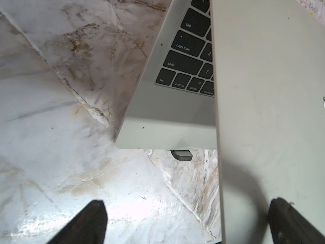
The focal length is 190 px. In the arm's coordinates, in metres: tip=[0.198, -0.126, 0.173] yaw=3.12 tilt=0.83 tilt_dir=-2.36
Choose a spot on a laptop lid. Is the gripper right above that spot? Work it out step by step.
Laptop lid: pixel (288, 100)
Going straight down, the gripper lands at: (189, 209)
Error right in the image ~ 0.080 m
Error up in the image ~ 0.055 m
Image right, in the arm's axes = (cos(yaw), sin(yaw)) = (cos(3.12), sin(3.12)) = (-1.000, 0.022)
Image up, in the arm's axes = (-sin(yaw), cos(yaw)) = (-0.022, -1.000)
Move = error right * image right + error up * image up = 0.080 * (-1.000, 0.022) + 0.055 * (-0.022, -1.000) = (-0.081, -0.053) m
Target = tip + move = (0.198, -0.126) + (-0.081, -0.053) = (0.117, -0.179) m
Length of the move = sqrt((-0.081)**2 + (-0.053)**2) = 0.097 m
Lined up (within 0.02 m)? 0.097 >= 0.02, so no
